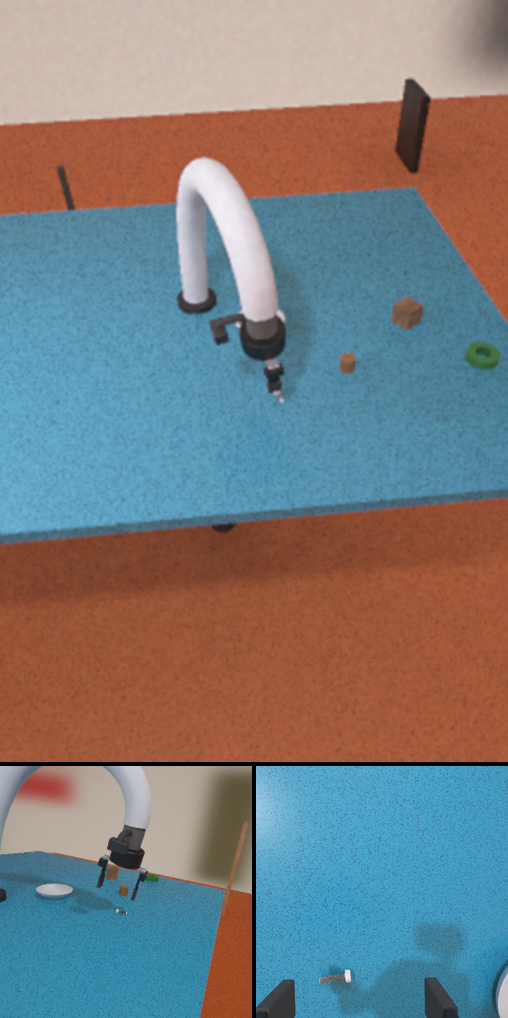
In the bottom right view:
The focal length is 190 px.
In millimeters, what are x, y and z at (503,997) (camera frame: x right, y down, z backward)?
(141, 123, -232)

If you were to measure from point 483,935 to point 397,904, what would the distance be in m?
0.11

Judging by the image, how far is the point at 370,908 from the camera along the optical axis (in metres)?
0.18

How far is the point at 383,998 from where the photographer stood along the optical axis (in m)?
0.20

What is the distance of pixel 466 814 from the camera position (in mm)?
197

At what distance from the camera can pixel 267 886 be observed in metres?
0.16

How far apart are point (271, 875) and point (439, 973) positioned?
0.20 meters

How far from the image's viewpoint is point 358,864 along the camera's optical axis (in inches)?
6.95

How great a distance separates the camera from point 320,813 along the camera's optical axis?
0.535ft

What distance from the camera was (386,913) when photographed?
7.44 inches

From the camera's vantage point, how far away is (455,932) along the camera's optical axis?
211 mm

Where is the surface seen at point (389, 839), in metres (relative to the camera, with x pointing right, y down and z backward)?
(0.007, -0.049, -0.181)

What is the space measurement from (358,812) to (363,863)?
46mm

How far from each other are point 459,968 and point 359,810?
197 millimetres

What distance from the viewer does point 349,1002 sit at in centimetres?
19.0

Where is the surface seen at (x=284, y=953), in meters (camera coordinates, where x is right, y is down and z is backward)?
(-0.091, 0.056, -0.169)

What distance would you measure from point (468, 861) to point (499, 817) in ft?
0.18
